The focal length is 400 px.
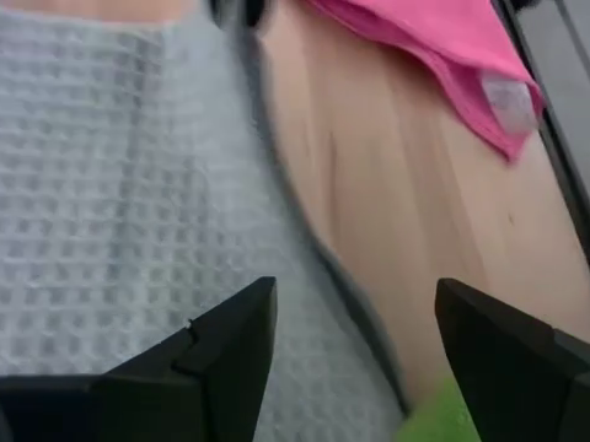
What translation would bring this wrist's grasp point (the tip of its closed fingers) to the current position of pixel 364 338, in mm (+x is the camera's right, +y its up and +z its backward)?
(8, -23, -36)

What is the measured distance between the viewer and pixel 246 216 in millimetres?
151

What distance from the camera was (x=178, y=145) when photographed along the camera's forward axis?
154 millimetres

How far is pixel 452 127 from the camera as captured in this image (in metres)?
0.201

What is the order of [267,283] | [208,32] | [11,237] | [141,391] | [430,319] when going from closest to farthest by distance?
[141,391] → [267,283] → [11,237] → [430,319] → [208,32]

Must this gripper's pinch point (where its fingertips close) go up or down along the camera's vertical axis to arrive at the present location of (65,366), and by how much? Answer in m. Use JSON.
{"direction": "down", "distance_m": 0.022}

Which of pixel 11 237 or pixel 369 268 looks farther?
pixel 369 268

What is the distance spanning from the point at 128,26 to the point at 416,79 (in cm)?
13.8

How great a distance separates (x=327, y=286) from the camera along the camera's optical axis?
0.489 ft

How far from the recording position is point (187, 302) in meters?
0.133

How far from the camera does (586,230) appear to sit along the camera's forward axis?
0.200 metres

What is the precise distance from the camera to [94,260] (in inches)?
5.14

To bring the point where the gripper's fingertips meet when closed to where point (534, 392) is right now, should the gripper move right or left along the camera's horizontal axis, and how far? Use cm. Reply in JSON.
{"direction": "right", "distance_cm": 2.2}

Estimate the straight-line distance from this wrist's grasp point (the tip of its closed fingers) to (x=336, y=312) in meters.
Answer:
0.040

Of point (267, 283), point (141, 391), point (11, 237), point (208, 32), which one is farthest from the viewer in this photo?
point (208, 32)

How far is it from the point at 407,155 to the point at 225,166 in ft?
0.280

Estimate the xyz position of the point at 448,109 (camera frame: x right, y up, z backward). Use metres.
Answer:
(0.081, 0.059, -0.205)

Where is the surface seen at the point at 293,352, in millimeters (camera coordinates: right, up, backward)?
(0, -45, -136)

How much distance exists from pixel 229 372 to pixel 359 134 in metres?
0.136

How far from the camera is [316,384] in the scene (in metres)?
0.134

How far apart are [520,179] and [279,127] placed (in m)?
0.130

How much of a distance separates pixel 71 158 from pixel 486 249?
0.563 ft

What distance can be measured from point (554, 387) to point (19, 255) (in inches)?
5.57

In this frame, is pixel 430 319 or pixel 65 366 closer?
pixel 65 366

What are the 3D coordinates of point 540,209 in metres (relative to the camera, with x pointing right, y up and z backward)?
(0.127, 0.006, -0.197)

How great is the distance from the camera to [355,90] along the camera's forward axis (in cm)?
19.1

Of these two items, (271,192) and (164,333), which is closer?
(164,333)
